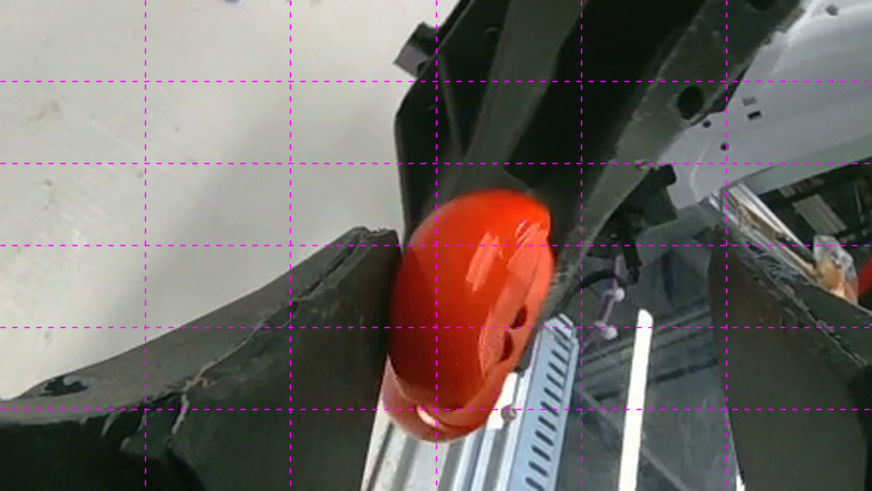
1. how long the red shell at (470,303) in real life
Around 5.0 centimeters, longest side.
